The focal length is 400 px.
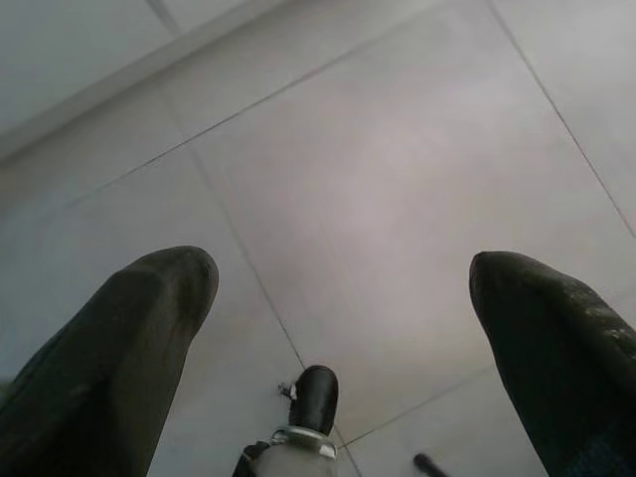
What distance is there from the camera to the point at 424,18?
26.40 inches

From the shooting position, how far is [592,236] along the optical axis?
0.633 metres

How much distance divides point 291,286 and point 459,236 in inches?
11.08

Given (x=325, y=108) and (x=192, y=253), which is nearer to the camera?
(x=192, y=253)

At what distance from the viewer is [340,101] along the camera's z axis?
670 mm

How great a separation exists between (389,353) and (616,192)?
1.445ft

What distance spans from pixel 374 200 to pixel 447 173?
0.126 meters

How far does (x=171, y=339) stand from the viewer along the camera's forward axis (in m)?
0.079

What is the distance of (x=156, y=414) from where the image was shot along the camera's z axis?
0.247 feet

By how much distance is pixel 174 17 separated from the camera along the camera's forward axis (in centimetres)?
61.8

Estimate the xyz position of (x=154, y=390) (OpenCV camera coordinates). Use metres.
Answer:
(-0.029, 0.028, 0.072)

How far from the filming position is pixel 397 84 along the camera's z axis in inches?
26.19

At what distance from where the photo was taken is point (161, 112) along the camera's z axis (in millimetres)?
698

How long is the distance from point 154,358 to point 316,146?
62.1 cm

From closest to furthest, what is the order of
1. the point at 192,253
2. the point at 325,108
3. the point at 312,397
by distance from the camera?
the point at 192,253
the point at 312,397
the point at 325,108

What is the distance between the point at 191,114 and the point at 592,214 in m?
0.678

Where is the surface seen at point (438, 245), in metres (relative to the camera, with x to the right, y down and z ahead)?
(0.192, 0.019, 0.642)

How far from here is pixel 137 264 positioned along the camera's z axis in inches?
3.17

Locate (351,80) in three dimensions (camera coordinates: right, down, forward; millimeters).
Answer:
(55, -255, 671)

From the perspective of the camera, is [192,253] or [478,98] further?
[478,98]

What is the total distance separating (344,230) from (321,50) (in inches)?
12.10

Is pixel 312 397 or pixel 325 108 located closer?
pixel 312 397

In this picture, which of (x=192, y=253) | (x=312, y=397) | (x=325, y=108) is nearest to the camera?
(x=192, y=253)
